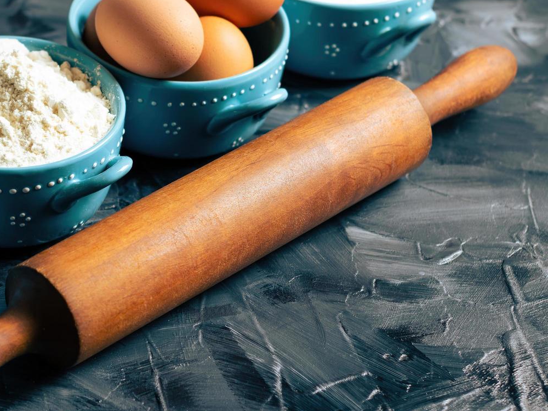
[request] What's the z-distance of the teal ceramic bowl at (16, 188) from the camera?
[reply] 0.564 metres
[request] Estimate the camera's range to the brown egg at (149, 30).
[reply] 0.598 metres
